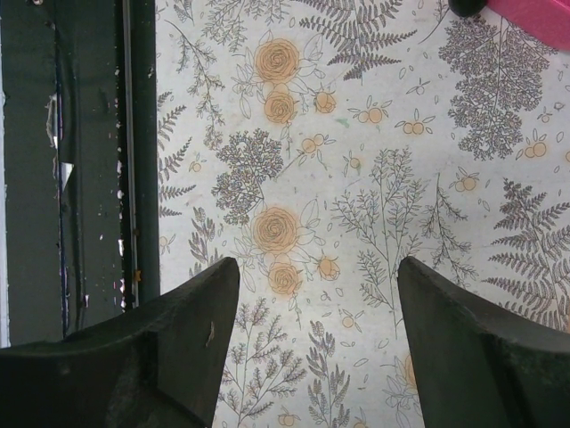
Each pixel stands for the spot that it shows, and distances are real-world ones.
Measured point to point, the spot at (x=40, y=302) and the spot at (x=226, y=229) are 19.5 cm apart.
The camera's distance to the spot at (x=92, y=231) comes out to 37.3 cm.
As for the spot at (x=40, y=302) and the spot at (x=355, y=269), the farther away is the spot at (x=40, y=302).
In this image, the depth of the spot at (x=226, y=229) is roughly 34.4 cm.
